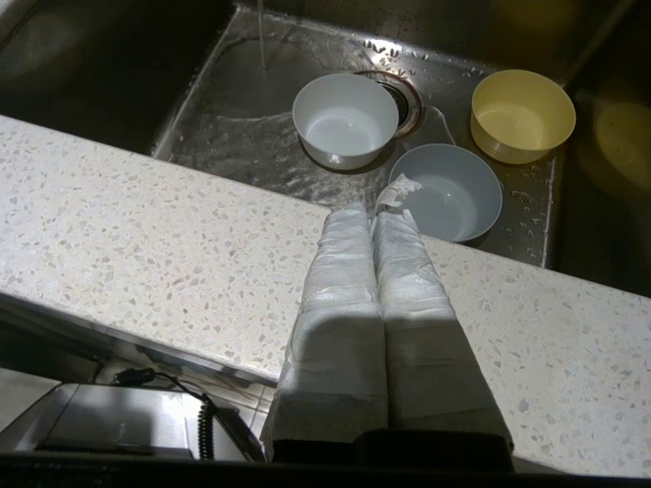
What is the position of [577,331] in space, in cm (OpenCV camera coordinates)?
(13.0, 4.5, 22.3)

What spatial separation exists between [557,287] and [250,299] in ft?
0.53

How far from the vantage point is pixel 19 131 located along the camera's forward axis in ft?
0.87

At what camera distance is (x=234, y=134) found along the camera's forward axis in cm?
52.8

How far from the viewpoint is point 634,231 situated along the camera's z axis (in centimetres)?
35.4

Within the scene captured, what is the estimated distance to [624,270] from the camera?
1.167 feet

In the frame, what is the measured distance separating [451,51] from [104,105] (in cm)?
42.7

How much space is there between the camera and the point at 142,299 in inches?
8.72

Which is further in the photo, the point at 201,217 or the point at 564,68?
the point at 564,68

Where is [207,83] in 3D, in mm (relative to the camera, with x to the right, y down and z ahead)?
(-152, -206, 561)

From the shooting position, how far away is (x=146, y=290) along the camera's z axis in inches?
8.79

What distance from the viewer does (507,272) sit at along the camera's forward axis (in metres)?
0.23

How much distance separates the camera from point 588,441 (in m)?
0.20

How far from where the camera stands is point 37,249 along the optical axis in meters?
0.24

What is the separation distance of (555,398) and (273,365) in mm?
137

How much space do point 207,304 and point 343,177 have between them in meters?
0.32

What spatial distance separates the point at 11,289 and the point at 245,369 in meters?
0.13

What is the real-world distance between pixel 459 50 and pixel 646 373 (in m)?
0.47

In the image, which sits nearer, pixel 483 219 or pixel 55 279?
pixel 55 279

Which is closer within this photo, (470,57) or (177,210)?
(177,210)

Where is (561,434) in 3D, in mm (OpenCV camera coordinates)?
(110, 89, 201)
